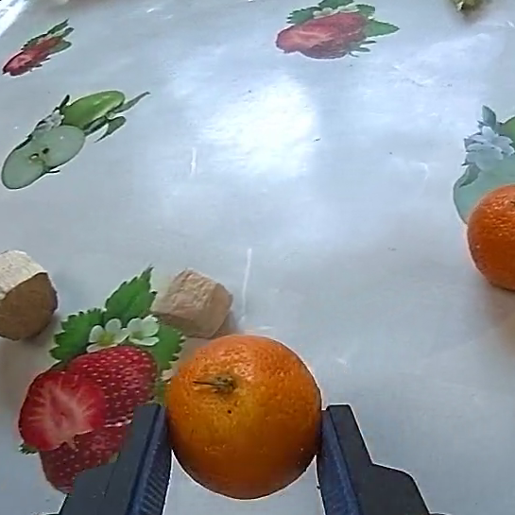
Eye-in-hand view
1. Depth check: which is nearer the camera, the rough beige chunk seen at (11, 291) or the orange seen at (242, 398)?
the orange
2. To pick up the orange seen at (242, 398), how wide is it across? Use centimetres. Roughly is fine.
around 3cm
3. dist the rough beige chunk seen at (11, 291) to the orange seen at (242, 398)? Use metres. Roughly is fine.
around 0.14m
